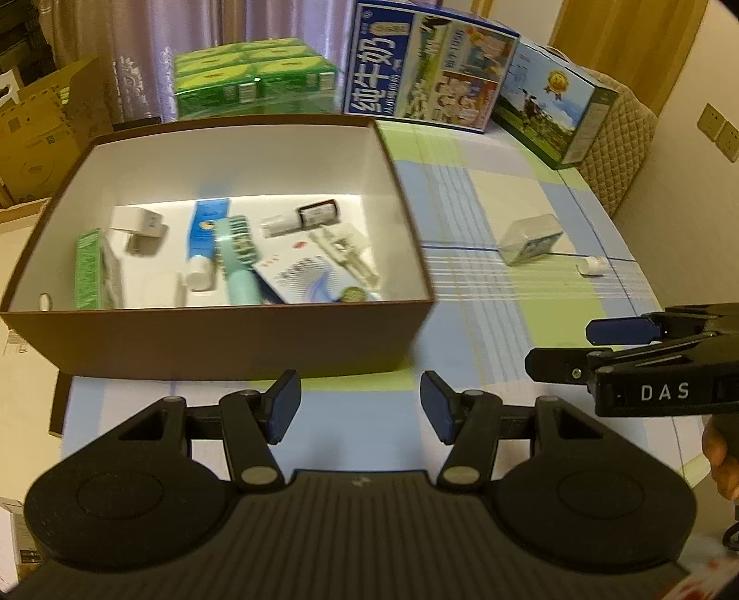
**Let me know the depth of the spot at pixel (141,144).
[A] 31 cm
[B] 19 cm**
A

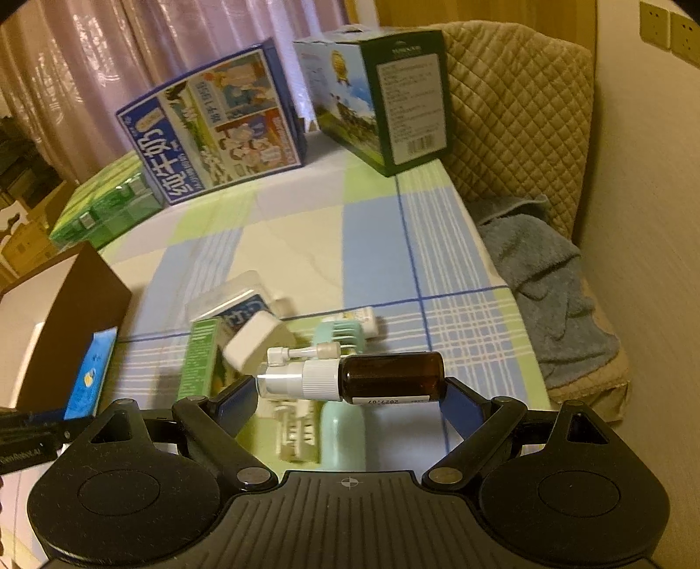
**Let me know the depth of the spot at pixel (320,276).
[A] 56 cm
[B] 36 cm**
B

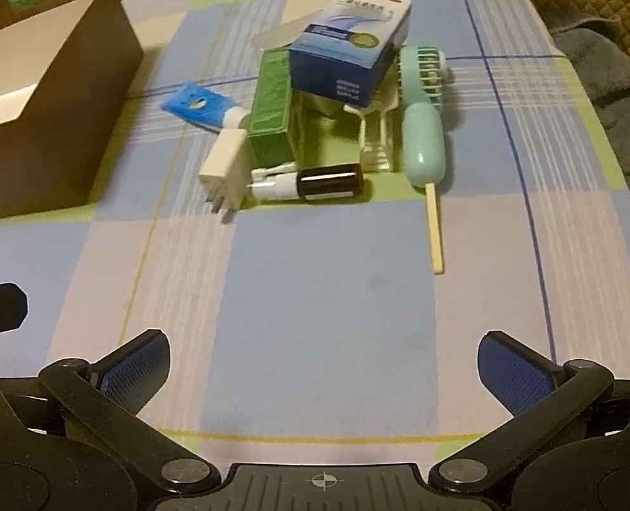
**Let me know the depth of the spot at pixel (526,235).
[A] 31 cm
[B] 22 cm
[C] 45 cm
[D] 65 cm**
A

